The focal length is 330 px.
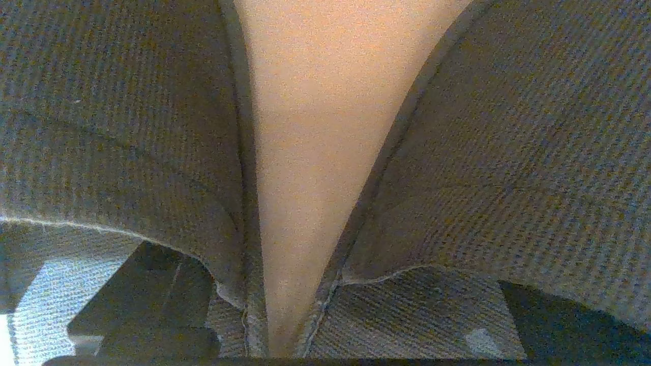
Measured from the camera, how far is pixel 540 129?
0.075 metres

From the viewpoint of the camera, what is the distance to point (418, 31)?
126 mm

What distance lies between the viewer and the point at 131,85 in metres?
0.077

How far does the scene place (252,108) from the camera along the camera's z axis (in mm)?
125

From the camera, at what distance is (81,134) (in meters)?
0.069

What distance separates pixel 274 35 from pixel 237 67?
0.063 feet

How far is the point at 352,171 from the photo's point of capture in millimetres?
127

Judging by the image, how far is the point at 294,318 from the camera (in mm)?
129

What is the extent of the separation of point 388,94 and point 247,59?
0.182ft

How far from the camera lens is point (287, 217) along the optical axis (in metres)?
0.127

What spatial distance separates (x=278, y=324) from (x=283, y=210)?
46 mm

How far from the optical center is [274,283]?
12.8 cm

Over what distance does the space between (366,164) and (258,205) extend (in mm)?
45

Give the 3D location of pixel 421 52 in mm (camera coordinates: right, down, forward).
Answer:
(37, -51, 126)

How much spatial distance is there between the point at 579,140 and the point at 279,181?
0.092 meters

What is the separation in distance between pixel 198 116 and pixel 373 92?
67 mm

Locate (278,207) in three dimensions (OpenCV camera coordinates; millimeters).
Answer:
(-18, 9, 126)

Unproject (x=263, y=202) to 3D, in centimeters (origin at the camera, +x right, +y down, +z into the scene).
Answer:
(-2.4, 0.7, 12.6)
